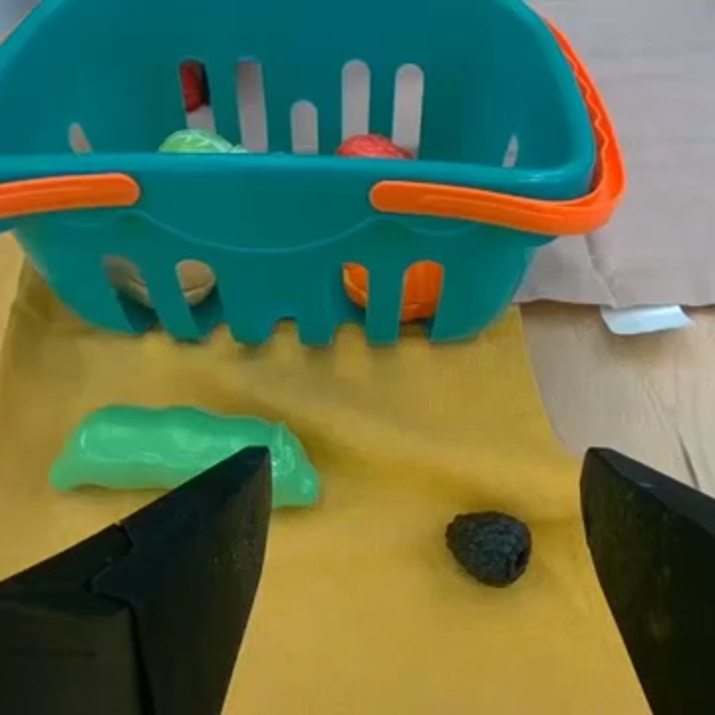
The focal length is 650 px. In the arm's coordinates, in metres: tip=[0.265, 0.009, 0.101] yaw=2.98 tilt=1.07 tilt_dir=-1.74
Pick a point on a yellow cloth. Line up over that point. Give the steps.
Yellow cloth: at (380, 636)
Spot straight below the gripper: (401, 669)
Offset right in the picture ≈ -0.007 m
Offset up in the picture ≈ 0.010 m
Picture right, in the arm's axes = (cos(yaw), sin(yaw)) = (cos(2.98), sin(2.98)) = (-0.987, 0.161)
Picture up, in the arm's axes = (-sin(yaw), cos(yaw)) = (-0.161, -0.987)
Move = offset right × picture right + offset up × picture up = -0.007 × (-0.987, 0.161) + 0.010 × (-0.161, -0.987) = (0.005, -0.011) m
Target = tip + move = (0.265, 0.009) + (0.005, -0.011) = (0.270, -0.002) m
Length of the move = √(0.005² + (-0.011)²) = 0.012 m
Lined up already (within 0.02 m)? 0.012 < 0.02, so yes
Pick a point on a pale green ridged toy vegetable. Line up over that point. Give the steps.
Pale green ridged toy vegetable: at (138, 447)
Spot straight below the gripper: (401, 669)
Offset right in the picture ≈ -0.087 m
Offset up in the picture ≈ 0.062 m
Picture right, in the arm's axes = (cos(yaw), sin(yaw)) = (cos(2.98), sin(2.98)) = (-0.987, 0.161)
Picture up, in the arm's axes = (-sin(yaw), cos(yaw)) = (-0.161, -0.987)
Move = offset right × picture right + offset up × picture up = -0.087 × (-0.987, 0.161) + 0.062 × (-0.161, -0.987) = (0.076, -0.075) m
Target = tip + move = (0.265, 0.009) + (0.076, -0.075) = (0.341, -0.066) m
Length of the move = √(0.076² + (-0.075)²) = 0.107 m
Lined up already (within 0.02 m)? 0.107 ≥ 0.02, so no
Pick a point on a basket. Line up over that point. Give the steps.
Basket: at (283, 217)
Spot straight below the gripper: (401, 669)
Offset right in the picture ≈ -0.036 m
Offset up in the picture ≈ 0.099 m
Picture right, in the arm's axes = (cos(yaw), sin(yaw)) = (cos(2.98), sin(2.98)) = (-0.987, 0.161)
Picture up, in the arm's axes = (-sin(yaw), cos(yaw)) = (-0.161, -0.987)
Move = offset right × picture right + offset up × picture up = -0.036 × (-0.987, 0.161) + 0.099 × (-0.161, -0.987) = (0.020, -0.104) m
Target = tip + move = (0.265, 0.009) + (0.020, -0.104) = (0.285, -0.095) m
Length of the move = √(0.020² + (-0.104)²) = 0.106 m
Lined up already (within 0.02 m)? 0.106 ≥ 0.02, so no
